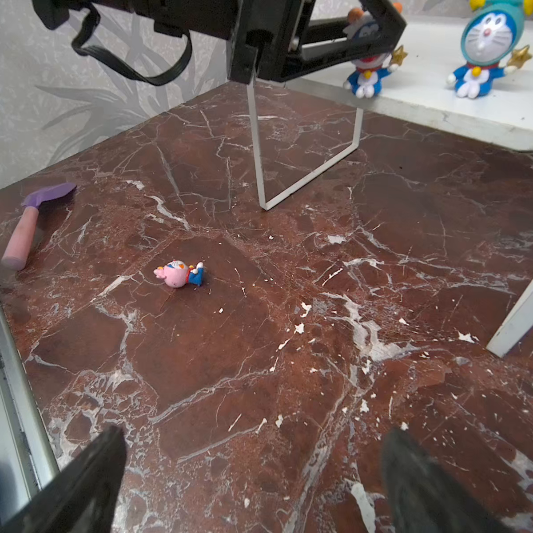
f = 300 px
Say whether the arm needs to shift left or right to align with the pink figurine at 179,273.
left

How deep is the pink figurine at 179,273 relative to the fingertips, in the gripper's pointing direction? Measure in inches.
~8.9 inches

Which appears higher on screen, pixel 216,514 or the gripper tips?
the gripper tips

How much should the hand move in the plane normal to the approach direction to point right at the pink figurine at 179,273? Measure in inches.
2.8 inches left, 2.5 inches down

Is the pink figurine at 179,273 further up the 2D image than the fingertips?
yes

